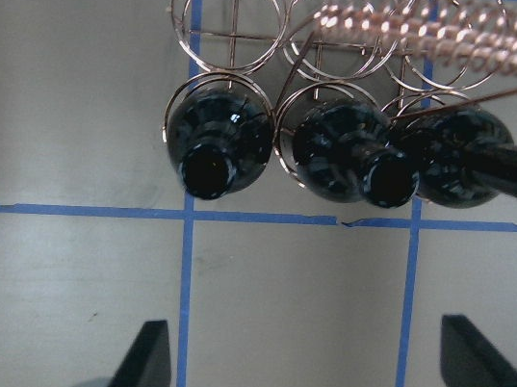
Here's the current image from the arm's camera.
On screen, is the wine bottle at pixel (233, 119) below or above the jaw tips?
above

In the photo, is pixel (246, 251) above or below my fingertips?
above

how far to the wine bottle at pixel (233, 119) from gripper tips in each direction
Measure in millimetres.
35 to the left; 74 up; 128 forward

